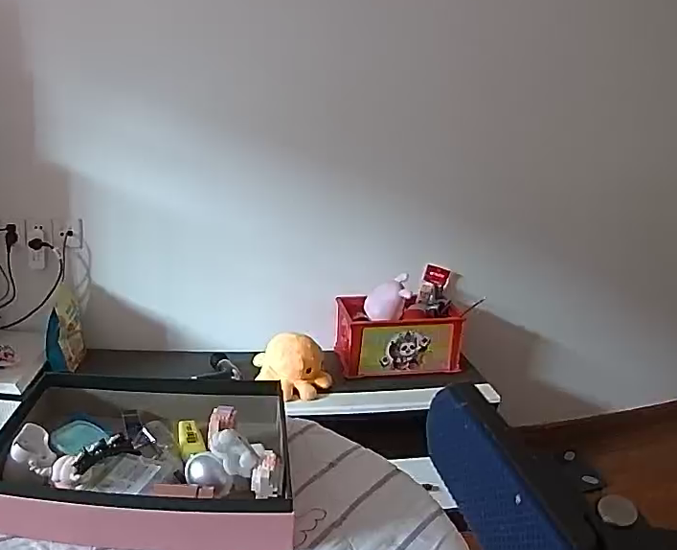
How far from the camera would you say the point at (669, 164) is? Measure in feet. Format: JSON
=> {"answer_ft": 6.1}
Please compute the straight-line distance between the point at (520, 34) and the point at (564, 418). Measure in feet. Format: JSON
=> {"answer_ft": 4.2}
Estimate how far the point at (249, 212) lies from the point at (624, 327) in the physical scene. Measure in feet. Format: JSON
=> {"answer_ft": 4.6}
